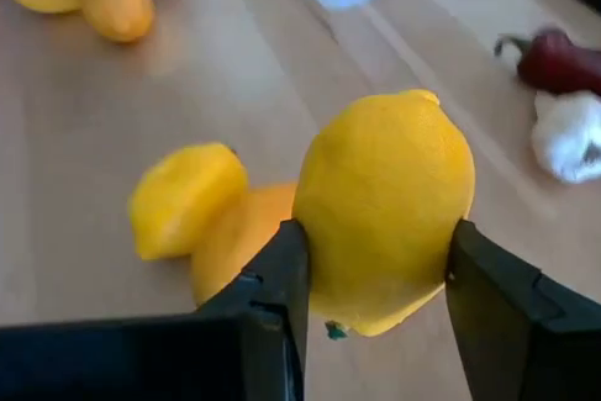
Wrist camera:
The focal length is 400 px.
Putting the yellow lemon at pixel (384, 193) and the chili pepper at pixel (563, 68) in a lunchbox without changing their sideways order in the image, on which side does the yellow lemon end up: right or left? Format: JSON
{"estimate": "left"}
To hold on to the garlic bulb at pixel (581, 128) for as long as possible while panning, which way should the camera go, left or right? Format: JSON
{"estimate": "right"}
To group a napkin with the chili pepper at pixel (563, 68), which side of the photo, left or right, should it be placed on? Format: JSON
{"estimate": "right"}
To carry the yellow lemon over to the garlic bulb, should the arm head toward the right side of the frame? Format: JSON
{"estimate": "yes"}
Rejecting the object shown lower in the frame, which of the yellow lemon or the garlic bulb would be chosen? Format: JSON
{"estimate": "the garlic bulb"}
